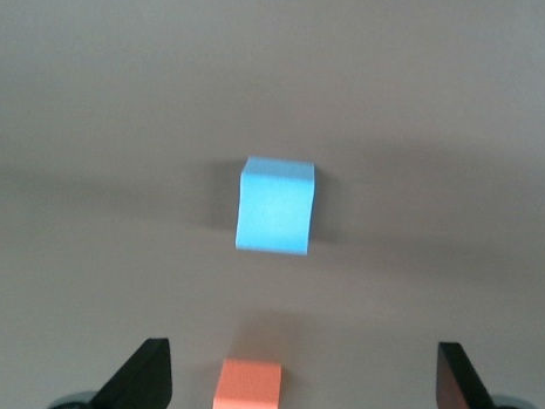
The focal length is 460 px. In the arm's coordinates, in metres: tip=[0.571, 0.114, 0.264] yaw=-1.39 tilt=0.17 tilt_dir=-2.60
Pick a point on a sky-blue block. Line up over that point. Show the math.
Sky-blue block: at (277, 188)
Going straight down, the gripper lands at: (305, 190)
Gap right in the image ≈ -0.023 m
Gap up in the image ≈ 0.003 m
Image right, in the arm's axes = (cos(yaw), sin(yaw)) = (cos(-1.39), sin(-1.39)) = (0.180, -0.984)
Image up, in the arm's axes = (-sin(yaw), cos(yaw)) = (0.984, 0.180)
Move = gap right × image right + gap up × image up = -0.023 × (0.180, -0.984) + 0.003 × (0.984, 0.180) = (-0.001, 0.023) m
New position = tip + move = (0.571, 0.114) + (-0.001, 0.023) = (0.570, 0.137) m
Distance to move = √((-0.001)² + 0.023²) = 0.023 m
Lined up before moving (within 0.02 m)? 0.023 ≥ 0.02, so no
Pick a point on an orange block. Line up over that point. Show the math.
Orange block: at (247, 393)
Going straight down, the gripper lands at: (305, 190)
Gap right in the image ≈ -0.063 m
Gap up in the image ≈ -0.207 m
Image right, in the arm's axes = (cos(yaw), sin(yaw)) = (cos(-1.39), sin(-1.39)) = (0.180, -0.984)
Image up, in the arm's axes = (-sin(yaw), cos(yaw)) = (0.984, 0.180)
Move = gap right × image right + gap up × image up = -0.063 × (0.180, -0.984) + (-0.207) × (0.984, 0.180) = (-0.215, 0.025) m
New position = tip + move = (0.571, 0.114) + (-0.215, 0.025) = (0.356, 0.139) m
Distance to move = √((-0.215)² + 0.025²) = 0.216 m
Lined up before moving (within 0.02 m)? 0.216 ≥ 0.02, so no
